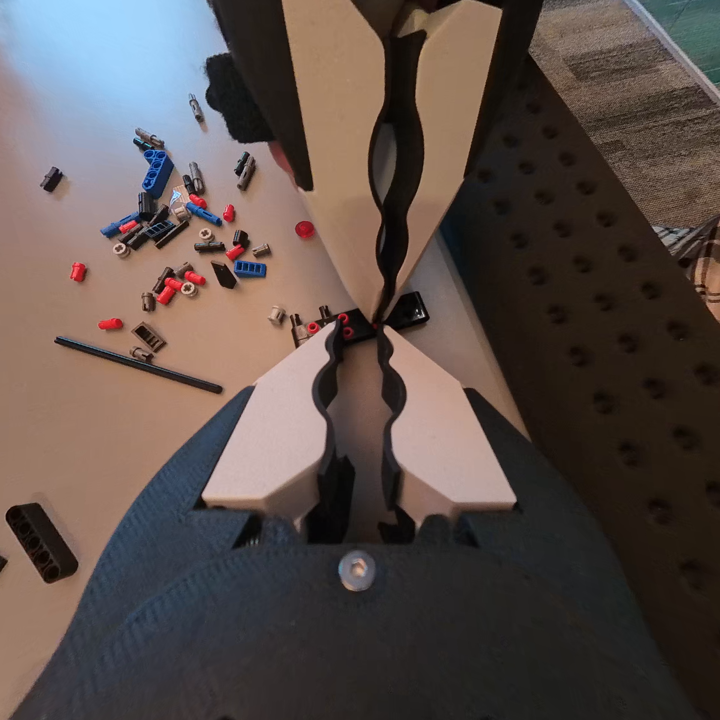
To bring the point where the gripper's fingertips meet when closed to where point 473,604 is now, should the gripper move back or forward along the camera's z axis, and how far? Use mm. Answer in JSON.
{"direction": "back", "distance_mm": 106}

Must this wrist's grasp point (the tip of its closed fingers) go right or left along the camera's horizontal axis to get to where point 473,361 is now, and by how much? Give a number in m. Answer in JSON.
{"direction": "right", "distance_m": 0.059}

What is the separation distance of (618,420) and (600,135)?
62.45 inches

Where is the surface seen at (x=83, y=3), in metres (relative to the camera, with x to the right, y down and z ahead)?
(-0.234, -0.302, 0.256)

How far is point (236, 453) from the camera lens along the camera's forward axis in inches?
2.89

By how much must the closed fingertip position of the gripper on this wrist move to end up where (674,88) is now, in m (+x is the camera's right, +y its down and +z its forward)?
(1.278, -1.087, 1.074)

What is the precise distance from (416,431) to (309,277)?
124 millimetres

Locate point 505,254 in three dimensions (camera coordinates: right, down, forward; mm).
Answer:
(74, -54, 154)

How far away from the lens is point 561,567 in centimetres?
5.3

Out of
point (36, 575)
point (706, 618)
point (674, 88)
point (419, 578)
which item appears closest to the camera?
point (419, 578)

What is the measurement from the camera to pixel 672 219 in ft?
3.408

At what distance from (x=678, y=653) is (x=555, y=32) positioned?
83.66 inches

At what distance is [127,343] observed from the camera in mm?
164

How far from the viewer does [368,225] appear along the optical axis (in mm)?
105

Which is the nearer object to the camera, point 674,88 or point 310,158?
point 310,158

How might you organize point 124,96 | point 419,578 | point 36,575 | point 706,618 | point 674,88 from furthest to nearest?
1. point 674,88
2. point 124,96
3. point 36,575
4. point 706,618
5. point 419,578

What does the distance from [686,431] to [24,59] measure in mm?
489

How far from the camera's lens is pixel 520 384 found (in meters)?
0.145

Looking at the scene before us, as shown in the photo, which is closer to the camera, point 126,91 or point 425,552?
point 425,552

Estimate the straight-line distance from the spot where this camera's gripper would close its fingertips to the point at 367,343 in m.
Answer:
0.012

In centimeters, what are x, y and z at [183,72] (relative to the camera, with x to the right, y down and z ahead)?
(-13.3, -21.7, 22.8)

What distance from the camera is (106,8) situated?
0.254 m

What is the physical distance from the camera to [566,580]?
0.051 metres

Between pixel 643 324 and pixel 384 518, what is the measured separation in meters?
0.148

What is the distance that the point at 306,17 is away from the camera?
2.80 inches

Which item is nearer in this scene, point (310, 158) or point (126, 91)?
point (310, 158)

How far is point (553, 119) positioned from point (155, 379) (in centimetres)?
26.9
